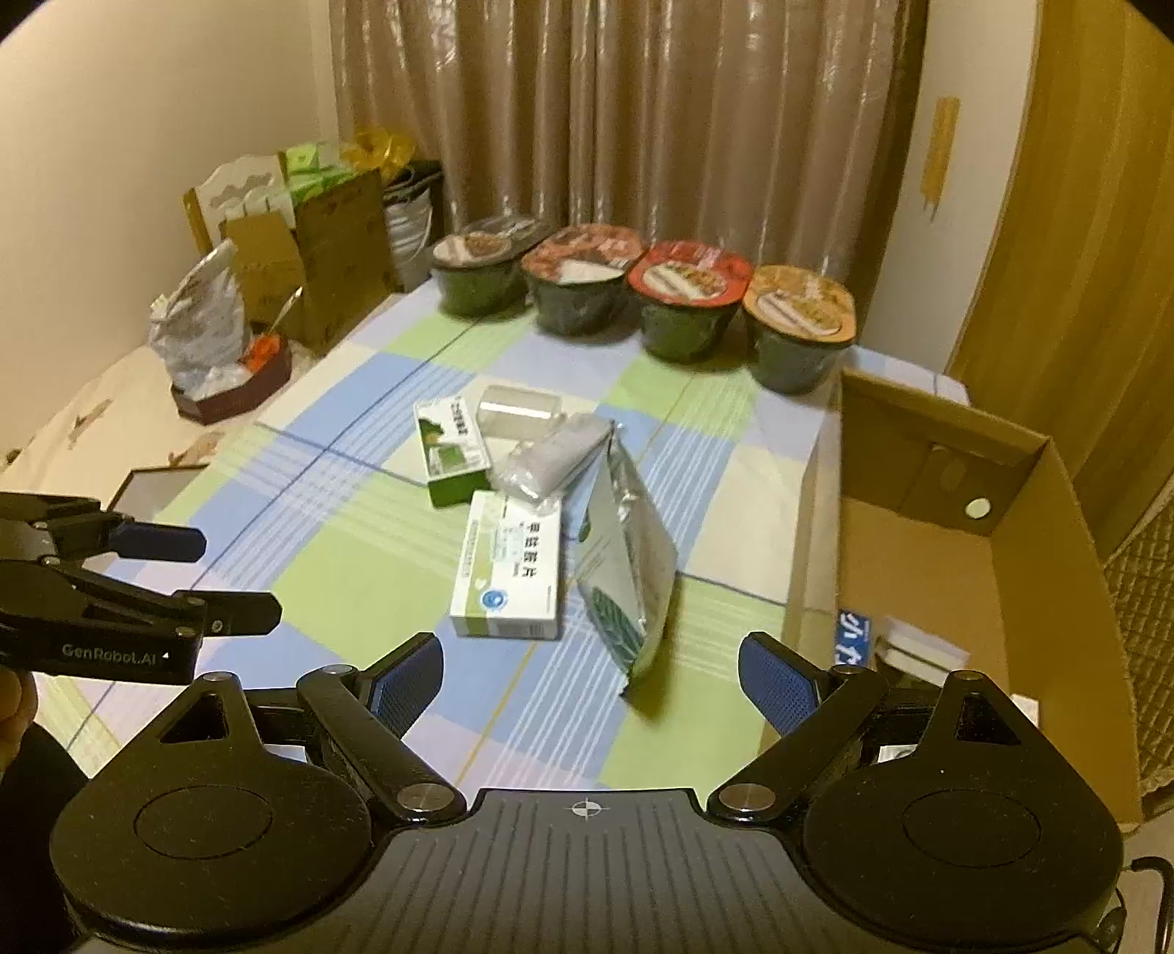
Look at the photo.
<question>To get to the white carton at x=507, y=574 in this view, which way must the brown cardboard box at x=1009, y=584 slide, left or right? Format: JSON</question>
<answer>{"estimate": "left"}</answer>
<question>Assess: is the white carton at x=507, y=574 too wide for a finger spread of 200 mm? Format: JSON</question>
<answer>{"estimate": false}</answer>
